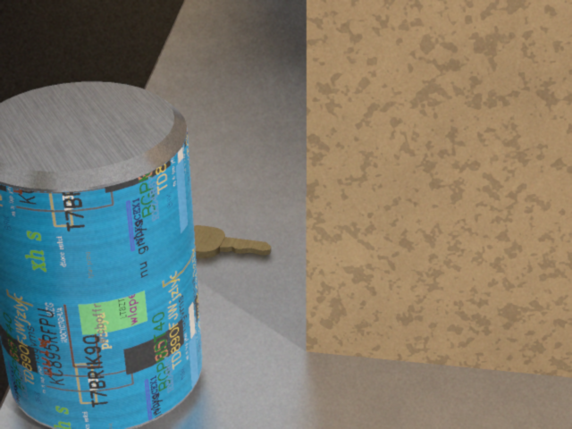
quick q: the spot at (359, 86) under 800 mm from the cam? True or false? True
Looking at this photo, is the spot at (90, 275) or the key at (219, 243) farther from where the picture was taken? The key at (219, 243)
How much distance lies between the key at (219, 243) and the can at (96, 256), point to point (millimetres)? 148 mm
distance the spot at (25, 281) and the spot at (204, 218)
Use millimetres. 170 mm
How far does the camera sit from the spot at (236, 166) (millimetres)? 552 mm
